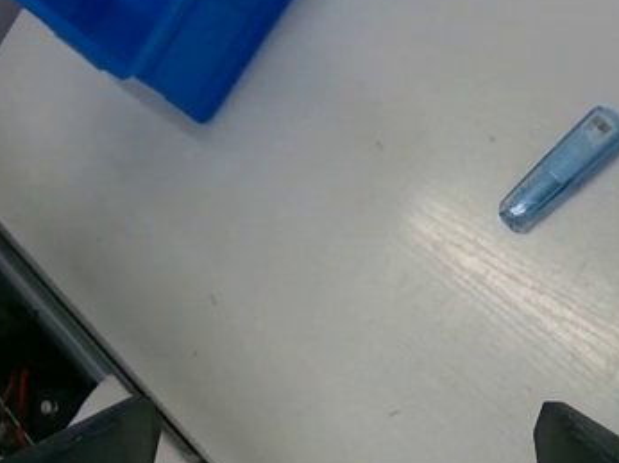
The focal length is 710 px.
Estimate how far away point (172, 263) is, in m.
0.529
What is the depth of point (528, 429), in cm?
39.2
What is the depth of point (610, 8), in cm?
41.5
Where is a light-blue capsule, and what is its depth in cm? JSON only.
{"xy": [564, 170], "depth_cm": 39.6}
